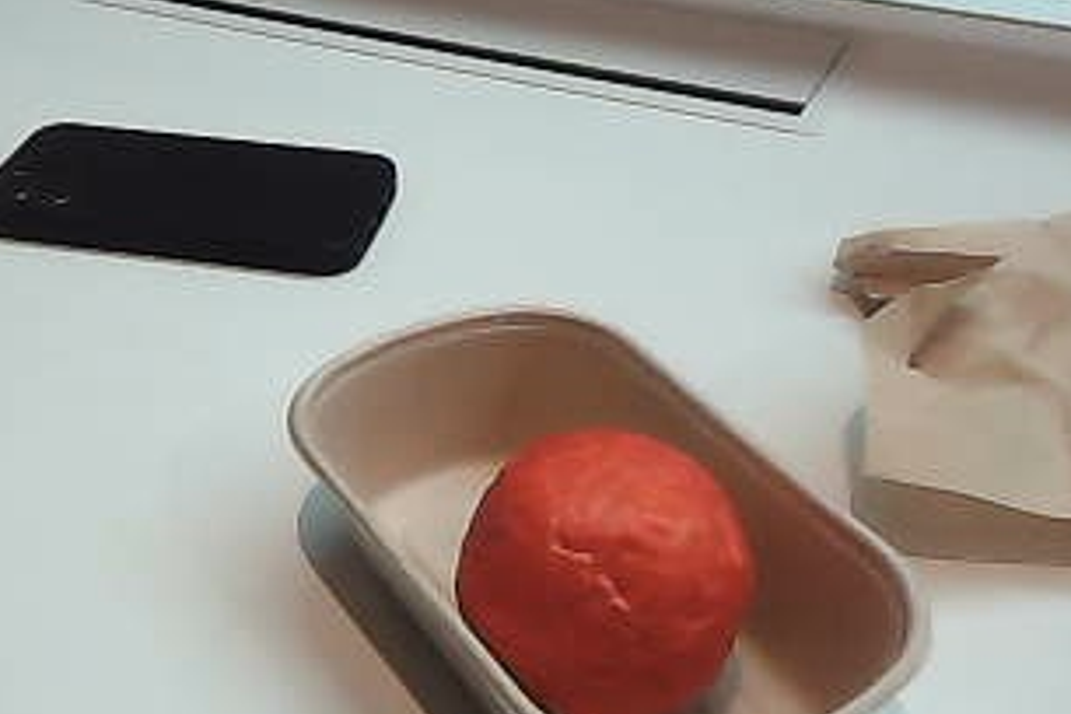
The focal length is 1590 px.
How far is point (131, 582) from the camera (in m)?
0.474
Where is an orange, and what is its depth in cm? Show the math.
Pixel: (603, 575)
Endpoints: (504, 465), (716, 678)
Size in the image = sqrt((716 - 504)^2 + (678 - 465)^2) = 301 px
Real size: about 7.3 cm
Depth = focal length * real size / size in the image = 1590 * 7.3 / 301 = 38.6 cm
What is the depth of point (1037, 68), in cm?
73.0
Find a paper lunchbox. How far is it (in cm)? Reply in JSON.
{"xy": [376, 418], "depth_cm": 48.3}
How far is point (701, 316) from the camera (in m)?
0.576
